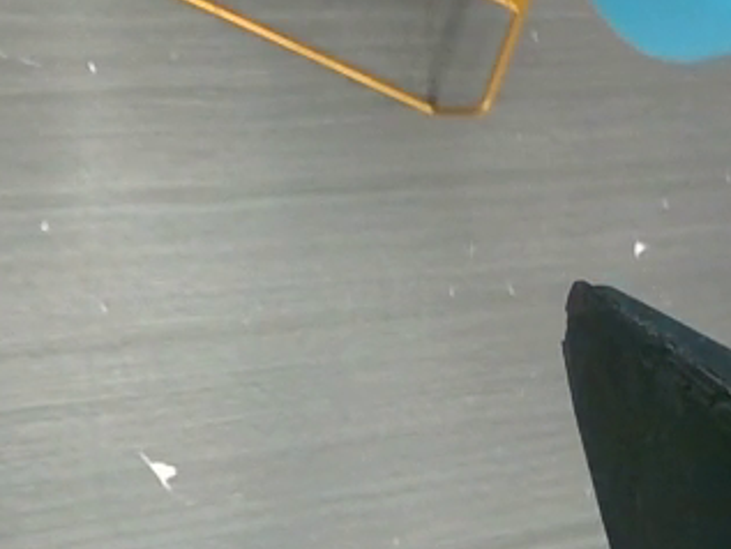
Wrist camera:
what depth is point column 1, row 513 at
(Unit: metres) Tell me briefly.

Approximately 0.443 meters.

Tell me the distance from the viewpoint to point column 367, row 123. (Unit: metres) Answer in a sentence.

It's about 0.481 meters away.

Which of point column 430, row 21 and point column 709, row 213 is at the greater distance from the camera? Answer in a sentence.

Point column 709, row 213 is further away.

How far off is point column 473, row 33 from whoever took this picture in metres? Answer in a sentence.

Its depth is about 0.496 meters.

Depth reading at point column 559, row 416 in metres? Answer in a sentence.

That's 0.553 meters.

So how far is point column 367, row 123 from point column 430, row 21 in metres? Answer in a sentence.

It's about 0.060 meters.

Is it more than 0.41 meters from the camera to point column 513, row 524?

Yep.

